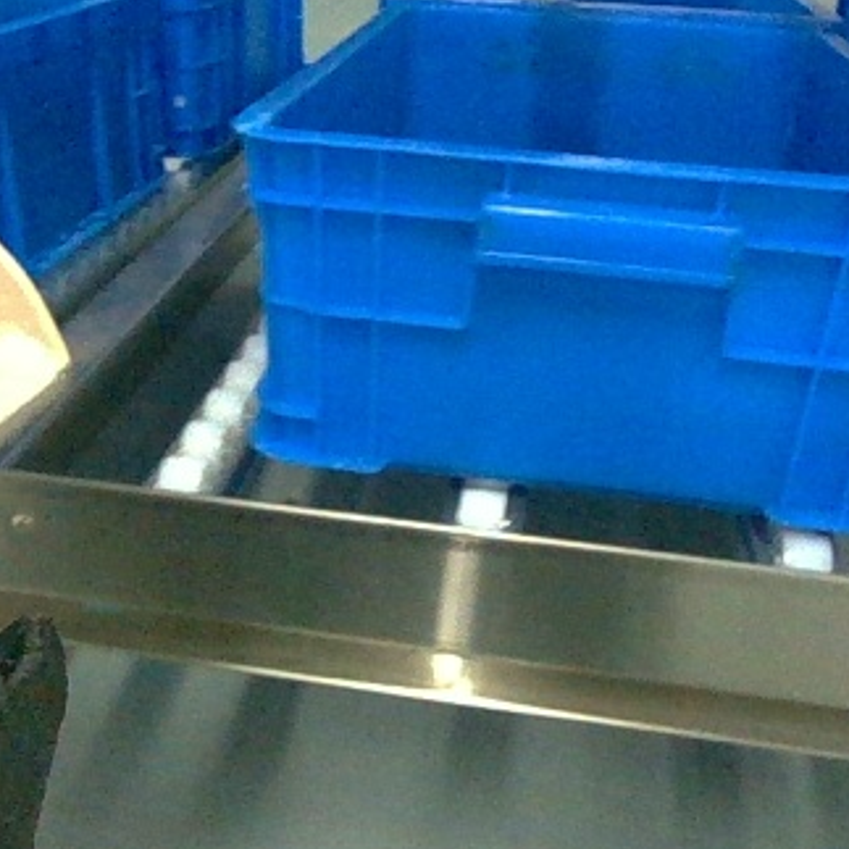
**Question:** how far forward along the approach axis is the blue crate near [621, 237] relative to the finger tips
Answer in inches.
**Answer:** 12.5

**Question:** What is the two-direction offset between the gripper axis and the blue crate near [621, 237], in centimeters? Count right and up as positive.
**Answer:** [7.7, -8.1]

